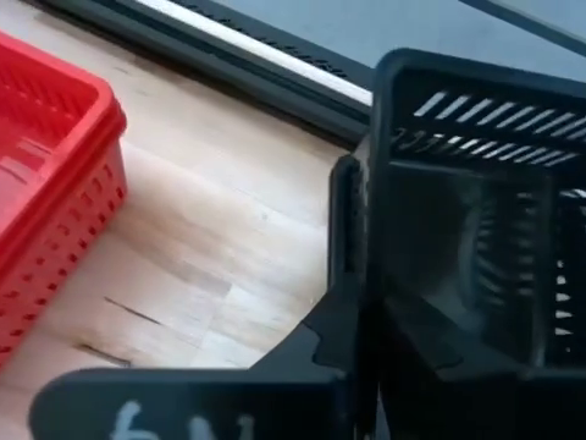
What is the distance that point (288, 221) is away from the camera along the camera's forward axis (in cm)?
20.8

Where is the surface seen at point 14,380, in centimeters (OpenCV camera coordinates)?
(-11.7, 6.8, 17.6)

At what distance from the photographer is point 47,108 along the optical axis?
0.569 feet

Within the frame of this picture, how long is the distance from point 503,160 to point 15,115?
215 mm

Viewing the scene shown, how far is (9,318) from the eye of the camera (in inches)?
6.16

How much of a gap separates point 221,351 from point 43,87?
0.129 metres

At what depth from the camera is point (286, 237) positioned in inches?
8.07

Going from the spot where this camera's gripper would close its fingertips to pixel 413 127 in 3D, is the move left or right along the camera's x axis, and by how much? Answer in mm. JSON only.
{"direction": "right", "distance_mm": 19}

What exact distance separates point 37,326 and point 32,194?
0.272ft

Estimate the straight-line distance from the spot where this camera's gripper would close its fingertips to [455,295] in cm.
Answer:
6.2

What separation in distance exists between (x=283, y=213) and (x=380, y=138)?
0.398 ft

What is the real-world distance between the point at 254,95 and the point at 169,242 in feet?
0.301

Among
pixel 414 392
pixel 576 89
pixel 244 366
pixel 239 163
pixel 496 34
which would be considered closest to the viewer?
pixel 414 392

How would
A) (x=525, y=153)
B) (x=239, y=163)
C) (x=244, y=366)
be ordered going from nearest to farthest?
(x=525, y=153)
(x=244, y=366)
(x=239, y=163)

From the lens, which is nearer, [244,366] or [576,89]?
[576,89]

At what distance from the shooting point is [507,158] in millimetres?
147

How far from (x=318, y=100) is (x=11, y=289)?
160mm

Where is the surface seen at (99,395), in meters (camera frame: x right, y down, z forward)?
(-0.017, 0.016, 0.037)

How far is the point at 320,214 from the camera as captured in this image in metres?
0.211

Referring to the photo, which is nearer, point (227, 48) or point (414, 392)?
point (414, 392)

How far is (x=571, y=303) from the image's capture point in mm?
150

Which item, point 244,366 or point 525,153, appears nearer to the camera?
point 525,153

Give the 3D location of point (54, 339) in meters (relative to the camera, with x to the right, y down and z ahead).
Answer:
(-0.104, 0.052, 0.183)

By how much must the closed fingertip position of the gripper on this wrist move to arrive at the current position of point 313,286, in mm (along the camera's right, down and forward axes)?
(-10, 13, 89)

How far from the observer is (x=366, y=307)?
9.0 cm

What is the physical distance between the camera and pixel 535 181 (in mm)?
155

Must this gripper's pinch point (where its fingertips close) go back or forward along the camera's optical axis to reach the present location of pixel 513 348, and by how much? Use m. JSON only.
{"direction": "forward", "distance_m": 0.044}
